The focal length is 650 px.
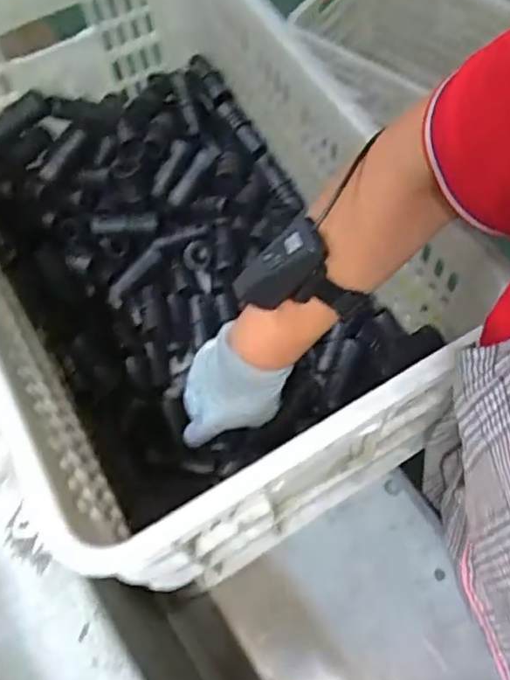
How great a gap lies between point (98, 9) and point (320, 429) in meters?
0.562

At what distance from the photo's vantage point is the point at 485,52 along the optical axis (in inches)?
13.03

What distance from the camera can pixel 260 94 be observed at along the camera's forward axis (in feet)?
2.326

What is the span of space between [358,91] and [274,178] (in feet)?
4.125

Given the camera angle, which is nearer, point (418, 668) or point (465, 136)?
point (465, 136)

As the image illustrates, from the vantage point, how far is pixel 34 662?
47.4cm

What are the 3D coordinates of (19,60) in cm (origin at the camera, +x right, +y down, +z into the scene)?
(-25.2, -30.3, 72.6)

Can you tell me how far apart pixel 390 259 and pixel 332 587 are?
0.366 meters

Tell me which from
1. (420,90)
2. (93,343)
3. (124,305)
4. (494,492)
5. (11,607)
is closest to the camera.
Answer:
(494,492)

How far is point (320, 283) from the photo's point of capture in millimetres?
459

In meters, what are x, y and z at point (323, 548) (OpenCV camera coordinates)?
(0.072, 0.212, 0.661)

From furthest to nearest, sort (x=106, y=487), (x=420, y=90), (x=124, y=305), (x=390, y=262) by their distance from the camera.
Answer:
(x=420, y=90), (x=124, y=305), (x=106, y=487), (x=390, y=262)

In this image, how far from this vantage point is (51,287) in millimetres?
720

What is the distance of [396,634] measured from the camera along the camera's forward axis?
627 mm

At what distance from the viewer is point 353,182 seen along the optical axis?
40.5 centimetres

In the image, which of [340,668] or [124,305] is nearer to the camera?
[340,668]

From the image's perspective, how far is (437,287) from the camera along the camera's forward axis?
1.782ft

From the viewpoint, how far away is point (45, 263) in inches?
28.66

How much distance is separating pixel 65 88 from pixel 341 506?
579 mm

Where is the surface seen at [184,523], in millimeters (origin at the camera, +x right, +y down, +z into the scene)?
(-41, 111, 399)

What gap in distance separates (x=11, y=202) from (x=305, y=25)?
1454mm

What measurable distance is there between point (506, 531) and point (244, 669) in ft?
1.350
